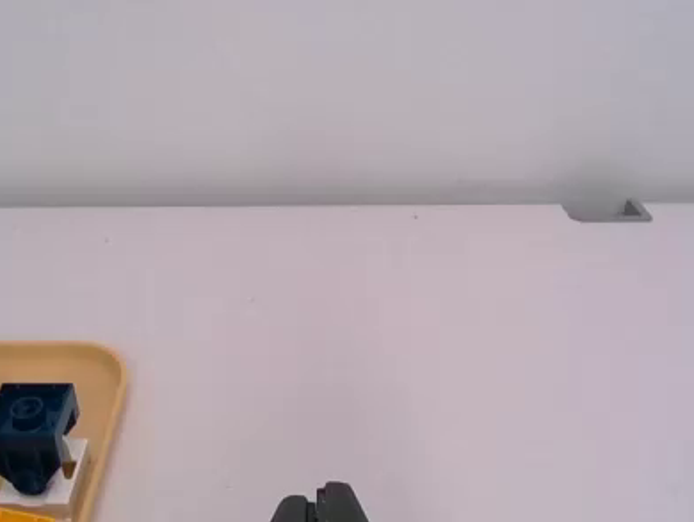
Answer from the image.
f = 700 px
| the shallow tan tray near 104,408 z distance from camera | 36 cm |
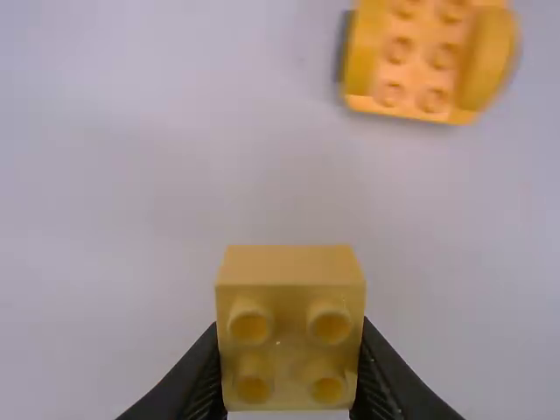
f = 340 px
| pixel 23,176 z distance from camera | 18 cm |
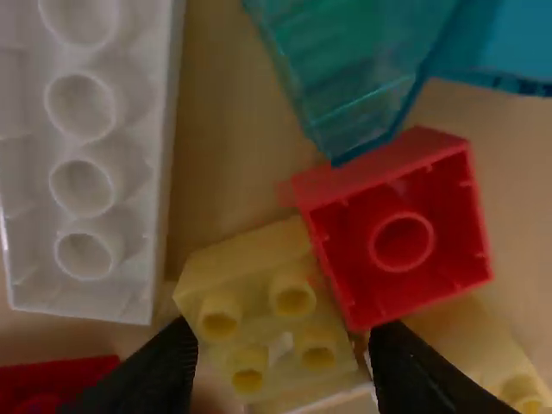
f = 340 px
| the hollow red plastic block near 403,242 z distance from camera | 7 cm |
